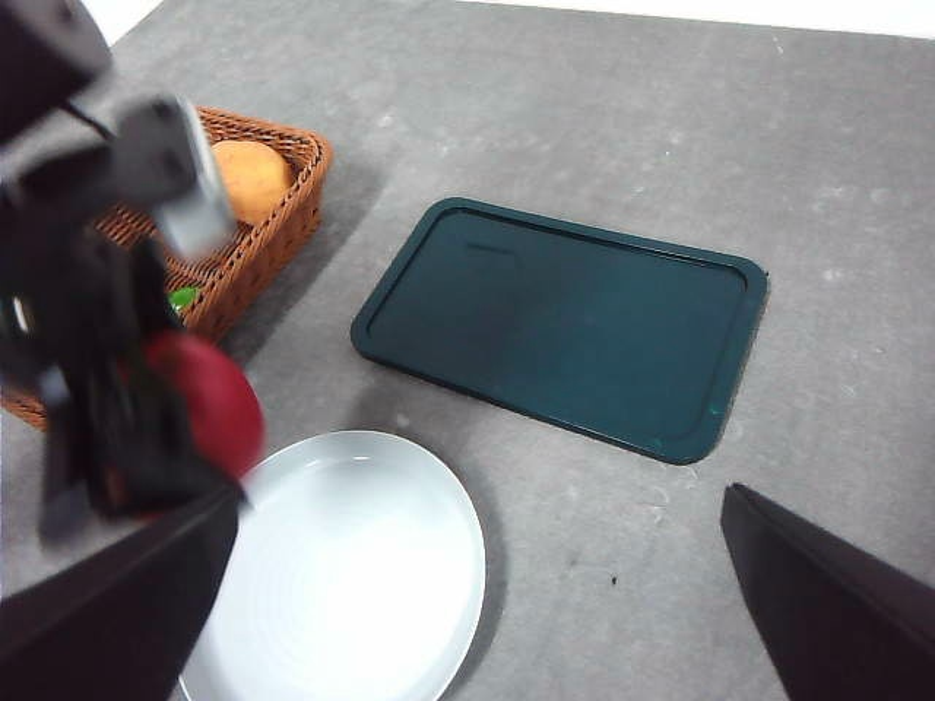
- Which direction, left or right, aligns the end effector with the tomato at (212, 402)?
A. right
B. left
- B
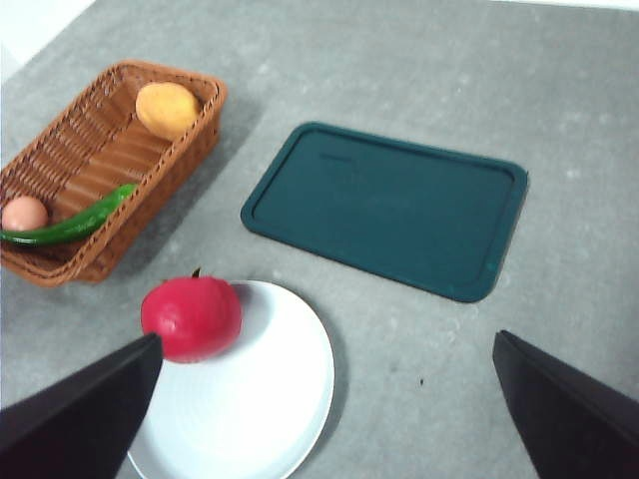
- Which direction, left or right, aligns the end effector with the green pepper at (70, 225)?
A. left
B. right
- A
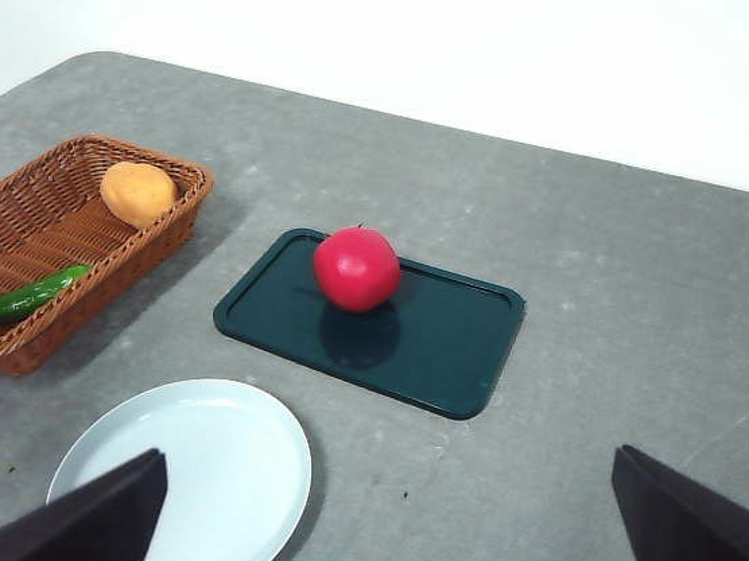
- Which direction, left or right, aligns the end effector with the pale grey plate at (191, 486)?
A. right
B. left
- B
